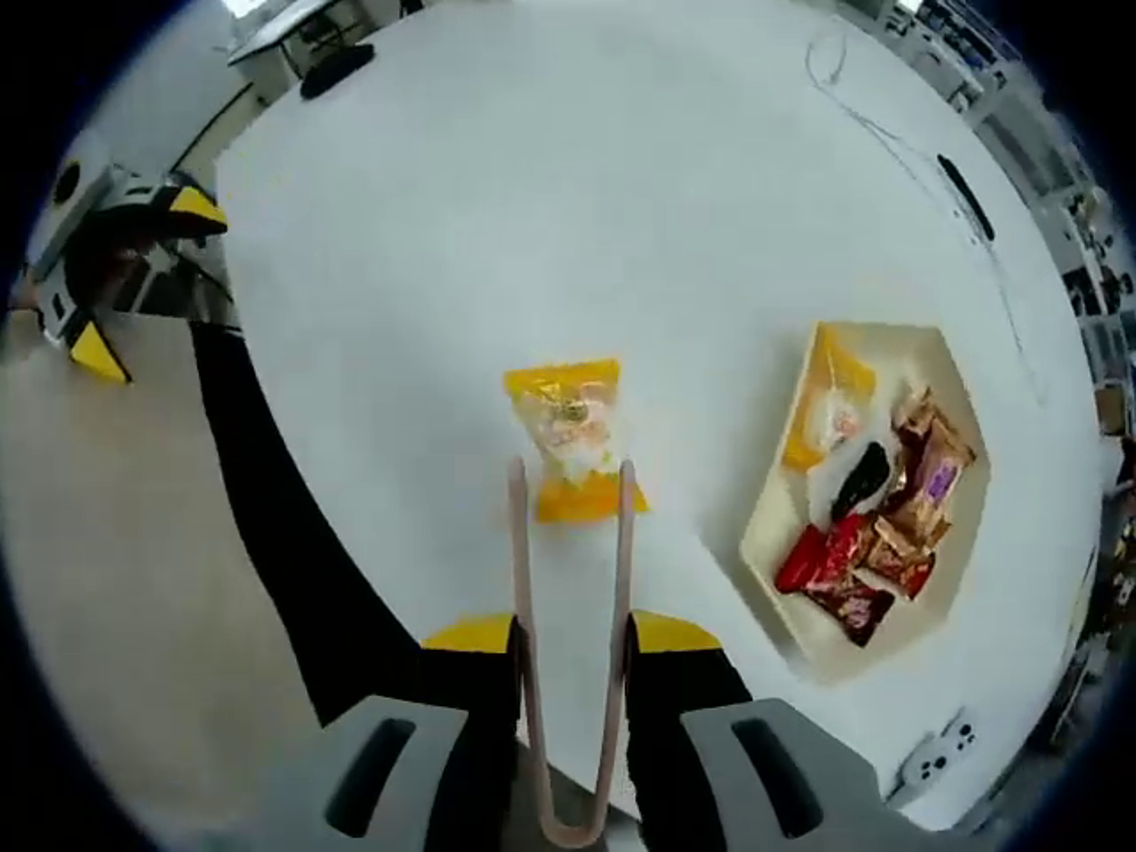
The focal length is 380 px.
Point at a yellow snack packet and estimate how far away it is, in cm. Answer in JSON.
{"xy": [565, 403], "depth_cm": 16.7}
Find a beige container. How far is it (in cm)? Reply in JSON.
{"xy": [774, 519], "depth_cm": 16.9}
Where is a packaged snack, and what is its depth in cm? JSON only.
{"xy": [838, 389], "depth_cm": 15.1}
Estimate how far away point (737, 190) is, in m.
0.18
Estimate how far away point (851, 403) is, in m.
0.15
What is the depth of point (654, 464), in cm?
17.9
